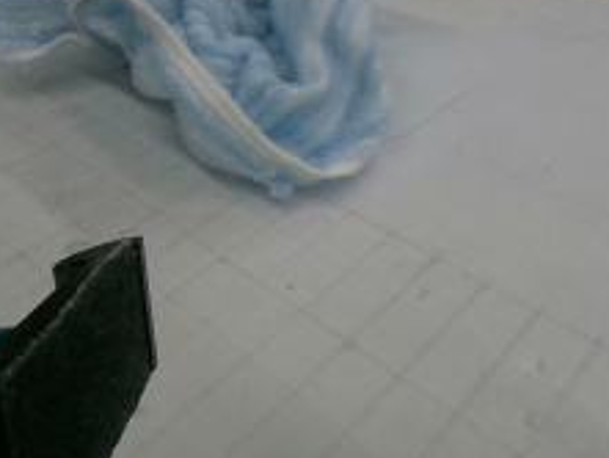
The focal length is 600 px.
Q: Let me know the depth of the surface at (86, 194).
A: Approximately 24.8 centimetres
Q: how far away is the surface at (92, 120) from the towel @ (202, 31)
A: Approximately 7.5 centimetres
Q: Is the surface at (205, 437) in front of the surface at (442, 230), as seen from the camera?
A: Yes
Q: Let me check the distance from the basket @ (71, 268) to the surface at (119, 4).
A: I'd need a view that shows the basket, and this one doesn't.
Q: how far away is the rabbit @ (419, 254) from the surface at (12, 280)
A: I can't see the rabbit here.
